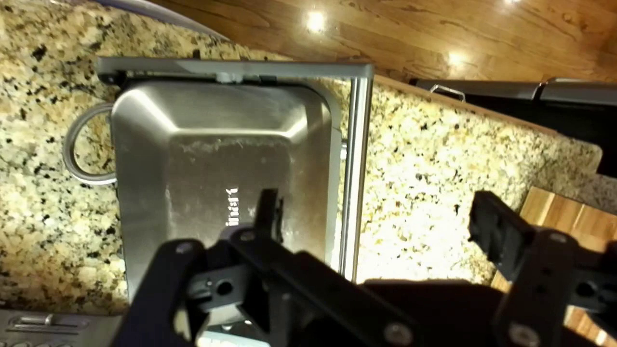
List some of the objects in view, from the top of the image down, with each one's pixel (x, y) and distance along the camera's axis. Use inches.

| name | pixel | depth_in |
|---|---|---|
| silver metal appliance | [197, 143] | 13.4 |
| wooden cutting board | [593, 228] | 20.8 |

